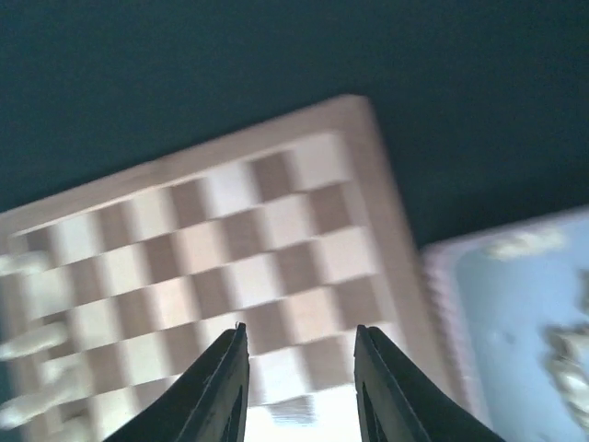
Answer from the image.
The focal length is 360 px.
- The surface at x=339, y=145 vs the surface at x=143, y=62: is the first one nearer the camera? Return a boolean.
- true
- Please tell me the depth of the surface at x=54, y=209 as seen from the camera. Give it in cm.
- The scene depth at the surface at x=54, y=209 is 25.5 cm.
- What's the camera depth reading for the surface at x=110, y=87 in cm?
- The range from the camera to the surface at x=110, y=87 is 28.4 cm.
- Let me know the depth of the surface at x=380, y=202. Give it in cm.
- In camera coordinates, the surface at x=380, y=202 has a depth of 22.4 cm.
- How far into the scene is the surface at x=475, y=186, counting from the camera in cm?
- The z-distance from the camera to the surface at x=475, y=186 is 23.9 cm.
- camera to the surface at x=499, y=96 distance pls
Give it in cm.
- The scene depth at the surface at x=499, y=96 is 24.1 cm.
